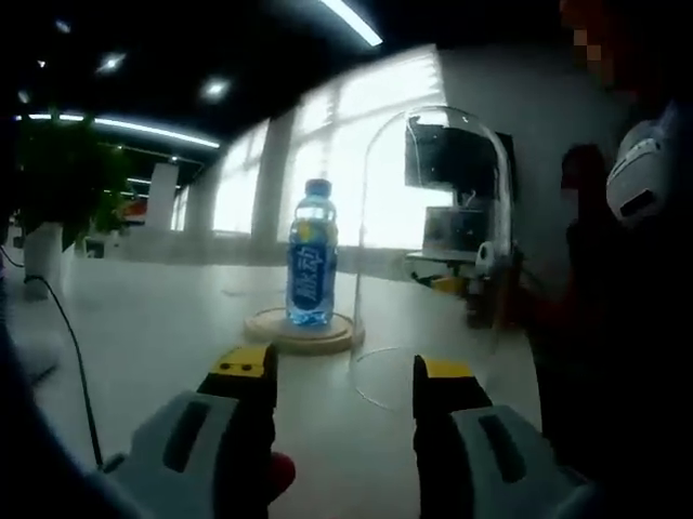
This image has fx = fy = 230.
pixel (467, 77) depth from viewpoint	118.5 centimetres
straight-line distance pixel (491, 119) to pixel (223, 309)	167.8 centimetres
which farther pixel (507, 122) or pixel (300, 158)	Pixel (300, 158)
